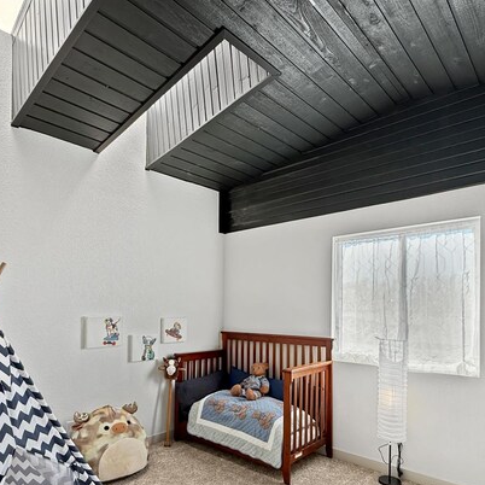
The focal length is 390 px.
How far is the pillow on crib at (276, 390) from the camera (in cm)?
368.0
